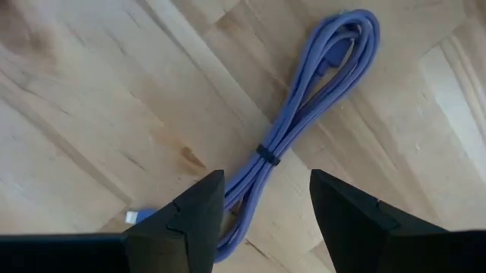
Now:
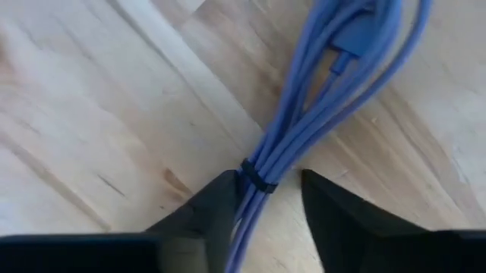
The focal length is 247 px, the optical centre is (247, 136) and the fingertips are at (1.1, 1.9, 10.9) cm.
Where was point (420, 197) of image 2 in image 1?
[374, 163]
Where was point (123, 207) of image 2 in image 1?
[143, 181]
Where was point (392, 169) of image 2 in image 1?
[354, 144]
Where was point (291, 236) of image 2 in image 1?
[284, 198]
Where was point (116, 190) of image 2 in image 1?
[138, 165]
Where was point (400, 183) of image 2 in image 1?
[360, 154]
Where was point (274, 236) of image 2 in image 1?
[271, 201]
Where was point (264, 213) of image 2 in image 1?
[268, 181]
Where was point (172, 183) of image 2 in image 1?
[190, 159]
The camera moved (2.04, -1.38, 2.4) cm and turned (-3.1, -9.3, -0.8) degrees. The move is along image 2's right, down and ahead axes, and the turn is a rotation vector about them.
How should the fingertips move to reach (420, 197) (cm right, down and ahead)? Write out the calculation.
Same point in image 1: (374, 163)
Lens distortion: small
Corrected for the turn = (374, 163) rotated by (3.1, 9.3, 0.8) degrees = (429, 154)
Disparity in y = 154 − 197 = -43 px
Pixels from centre = 154 − 136 = 18 px
Depth = (focal length × move down − pixels from centre × move ahead) ÷ disparity = (247 × (-1.38) − 18 × 2.4) ÷ (-43) = (-340.86 − 43.2) ÷ (-43) = -384.06 ÷ (-43) = 8.9 cm
Right of the camera = (x − centre x) × depth ÷ focal length = (420 − 247) × 8.9 ÷ 247 = 6.2 cm
Down from the camera = (y − centre y) × depth ÷ focal length = (197 − 136) × 8.9 ÷ 247 = 2.2 cm
Offset = (right, down, depth) − fingertips = (6.2, 2.2, 8.9) − (1.1, 1.9, 10.9) = (5.1, 0.3, -2.0) cm
Between the fingers? no
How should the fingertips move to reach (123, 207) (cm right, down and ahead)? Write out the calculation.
Same point in image 1: (143, 181)
Lens distortion: small
Corrected for the turn = (143, 181) rotated by (3.1, 9.3, 0.8) degrees = (188, 164)
Disparity in x = 188 − 123 = 65 px
Pixels from centre = 188 − 247 = -59 px
Depth = (focal length × move right − pixels from centre × move ahead) ÷ disparity = (247 × 2.04 − (-59) × 2.4) ÷ 65 = (503.88 − (-141.6)) ÷ 65 = 645.48 ÷ 65 = 9.9 cm
Right of the camera = (x − centre x) × depth ÷ focal length = (123 − 247) × 9.9 ÷ 247 = -5.0 cm
Down from the camera = (y − centre y) × depth ÷ focal length = (207 − 136) × 9.9 ÷ 247 = 2.8 cm
Offset = (right, down, depth) − fingertips = (-5.0, 2.8, 9.9) − (1.1, 1.9, 10.9) = (-6.1, 0.9, -1.0) cm
Between the fingers? no
